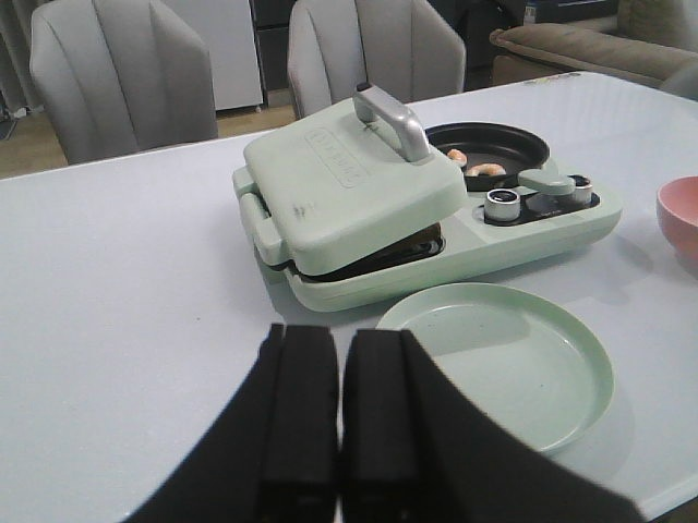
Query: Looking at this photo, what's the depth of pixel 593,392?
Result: I'd estimate 39.9 cm.
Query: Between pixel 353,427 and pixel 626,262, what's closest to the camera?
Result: Pixel 353,427.
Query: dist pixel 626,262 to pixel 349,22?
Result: I'd say 108.5 cm.
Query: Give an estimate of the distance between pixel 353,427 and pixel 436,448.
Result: That's roughly 1.8 cm.
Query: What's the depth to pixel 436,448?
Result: It's 7.2 cm away.
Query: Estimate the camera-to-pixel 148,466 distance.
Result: 37.6 cm.
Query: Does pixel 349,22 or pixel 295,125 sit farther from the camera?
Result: Pixel 349,22, it's more distant.
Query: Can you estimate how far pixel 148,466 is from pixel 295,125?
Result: About 38.6 cm apart.
